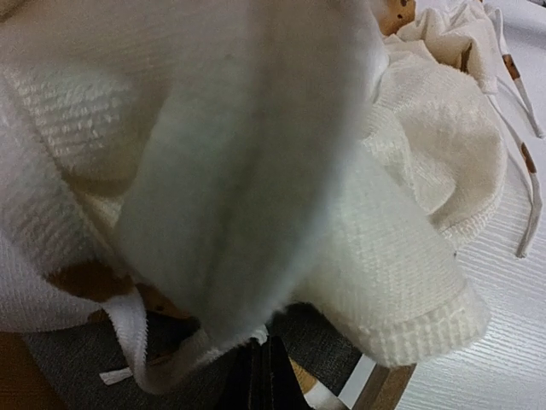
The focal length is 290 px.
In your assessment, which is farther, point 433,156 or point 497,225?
point 497,225

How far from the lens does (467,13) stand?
145 millimetres

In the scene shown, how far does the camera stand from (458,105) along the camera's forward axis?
0.314ft

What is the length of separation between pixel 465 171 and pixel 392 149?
0.139 ft

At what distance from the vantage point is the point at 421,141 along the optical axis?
107mm

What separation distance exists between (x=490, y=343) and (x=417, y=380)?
0.063m

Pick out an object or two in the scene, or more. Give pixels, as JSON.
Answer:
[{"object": "cushion", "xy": [401, 257]}]

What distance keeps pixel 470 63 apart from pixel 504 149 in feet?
0.234

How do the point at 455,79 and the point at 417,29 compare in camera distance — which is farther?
the point at 417,29

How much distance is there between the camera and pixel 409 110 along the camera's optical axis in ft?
0.334

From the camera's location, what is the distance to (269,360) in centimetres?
7.7

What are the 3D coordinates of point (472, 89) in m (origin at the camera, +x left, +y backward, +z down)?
(-0.090, -0.097, -0.048)

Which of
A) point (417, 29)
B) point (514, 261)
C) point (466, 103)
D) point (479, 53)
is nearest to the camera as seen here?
point (466, 103)

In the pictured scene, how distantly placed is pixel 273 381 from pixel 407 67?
0.132 m

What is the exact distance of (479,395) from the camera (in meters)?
0.137

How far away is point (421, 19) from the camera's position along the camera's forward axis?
14.0 centimetres

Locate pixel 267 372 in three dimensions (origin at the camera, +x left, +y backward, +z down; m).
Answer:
(-0.001, -0.072, 0.049)

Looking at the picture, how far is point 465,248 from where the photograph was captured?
188mm
